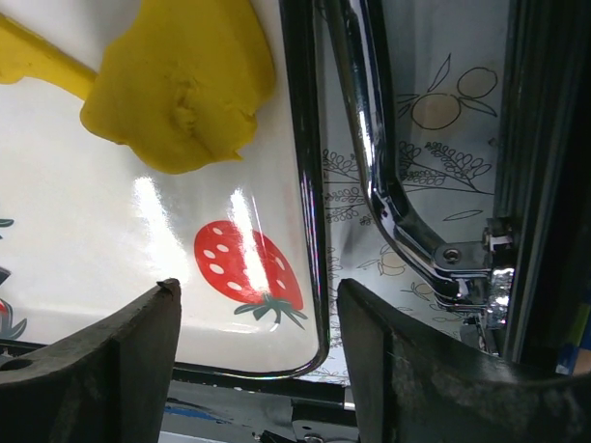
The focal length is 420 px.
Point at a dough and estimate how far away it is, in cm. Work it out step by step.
Location: (183, 82)
Edge pixels: (110, 44), (257, 108)
Apparent size = √((257 - 110)² + (108 - 44)²) = 160 px
Physical size ≈ 3.9 cm
Depth = focal length × physical size / apparent size = 420 × 3.9 / 160 = 10.2 cm
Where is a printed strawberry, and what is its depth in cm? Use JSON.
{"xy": [243, 264], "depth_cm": 16.3}
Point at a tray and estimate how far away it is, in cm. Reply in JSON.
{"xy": [87, 222], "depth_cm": 16.3}
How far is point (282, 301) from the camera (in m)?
0.17
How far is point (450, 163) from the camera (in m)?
0.12
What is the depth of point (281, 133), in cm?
11.3
